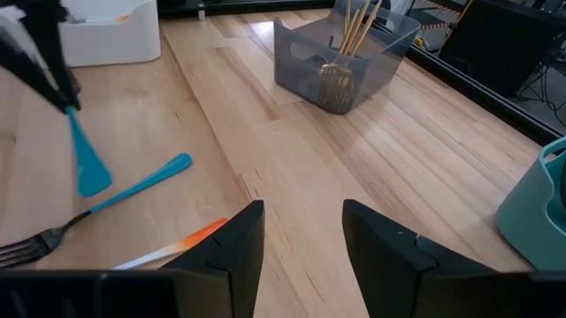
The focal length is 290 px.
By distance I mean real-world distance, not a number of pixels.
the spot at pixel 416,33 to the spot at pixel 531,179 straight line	26 centimeters
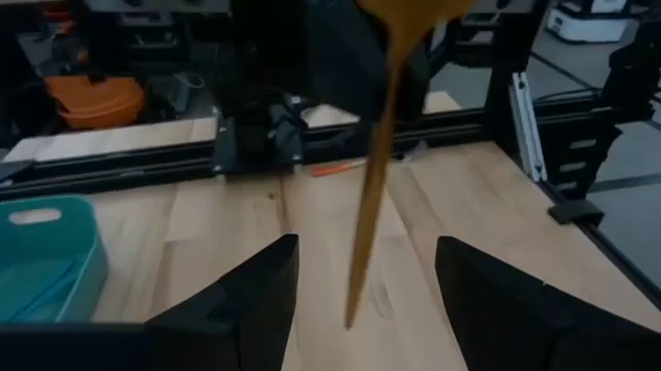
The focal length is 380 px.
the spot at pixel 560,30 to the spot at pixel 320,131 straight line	355 centimeters
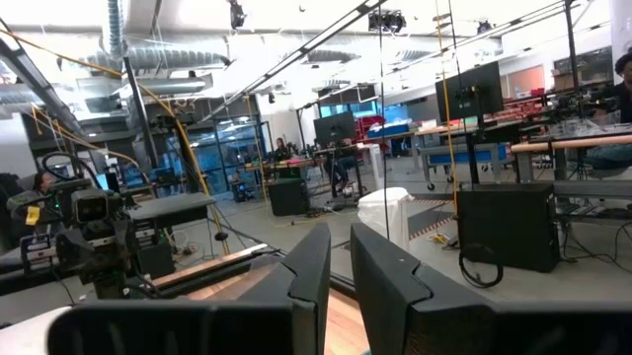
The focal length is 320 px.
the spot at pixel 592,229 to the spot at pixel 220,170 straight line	511 centimeters
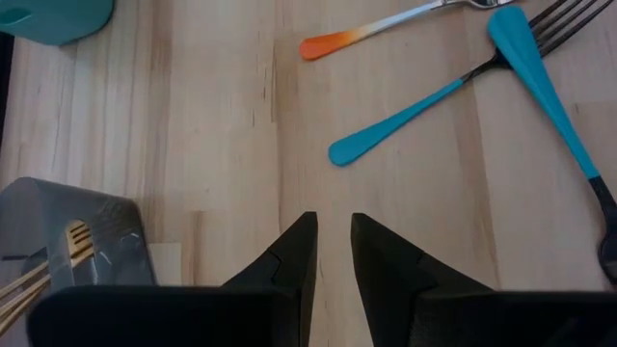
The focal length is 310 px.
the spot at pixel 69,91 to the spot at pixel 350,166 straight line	34 centimeters
